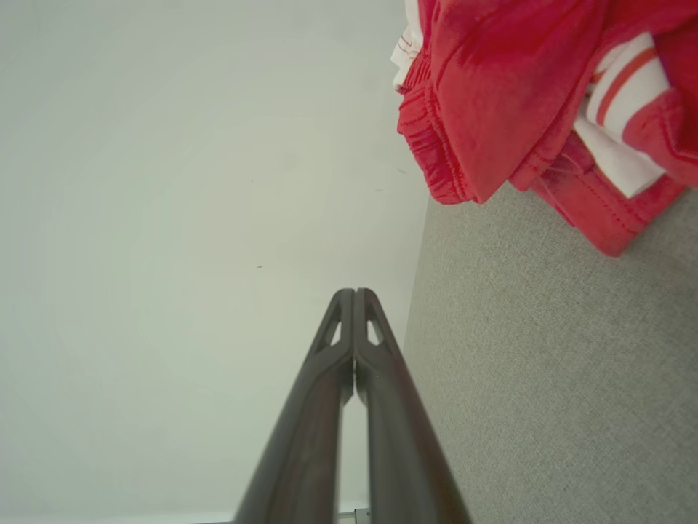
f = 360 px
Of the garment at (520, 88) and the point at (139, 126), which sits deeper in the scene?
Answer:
The point at (139, 126).
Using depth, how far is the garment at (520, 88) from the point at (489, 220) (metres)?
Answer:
0.135 meters.
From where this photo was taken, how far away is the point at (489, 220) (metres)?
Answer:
0.237 meters.
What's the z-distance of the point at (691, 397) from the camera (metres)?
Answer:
0.109 meters.
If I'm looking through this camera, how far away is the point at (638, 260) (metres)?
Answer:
0.126 meters.
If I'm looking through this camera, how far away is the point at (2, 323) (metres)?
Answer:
0.661 meters.
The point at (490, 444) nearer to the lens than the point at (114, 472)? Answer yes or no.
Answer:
Yes.
